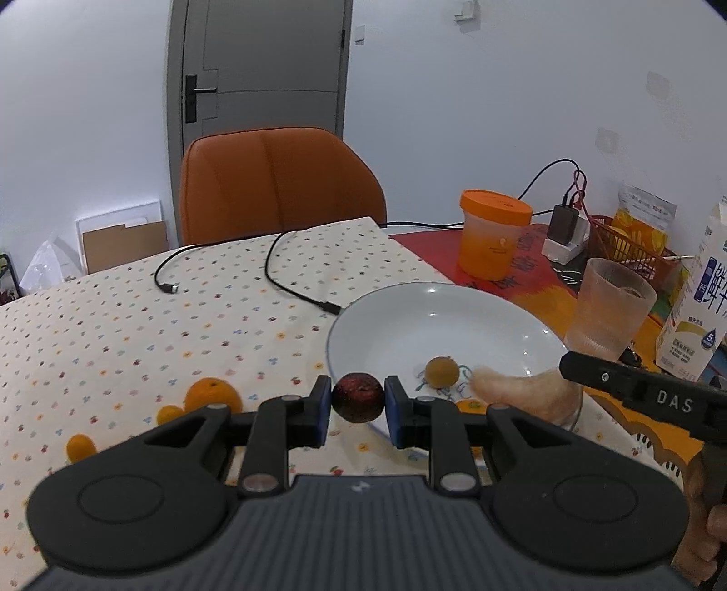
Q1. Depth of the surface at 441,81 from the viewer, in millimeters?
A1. 955mm

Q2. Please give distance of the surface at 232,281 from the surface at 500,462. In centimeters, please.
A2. 37cm

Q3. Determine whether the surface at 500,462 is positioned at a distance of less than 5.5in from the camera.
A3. yep

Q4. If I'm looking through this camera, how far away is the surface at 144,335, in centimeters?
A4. 29cm

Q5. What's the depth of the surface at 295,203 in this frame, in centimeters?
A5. 68cm

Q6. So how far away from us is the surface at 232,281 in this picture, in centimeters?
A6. 38cm

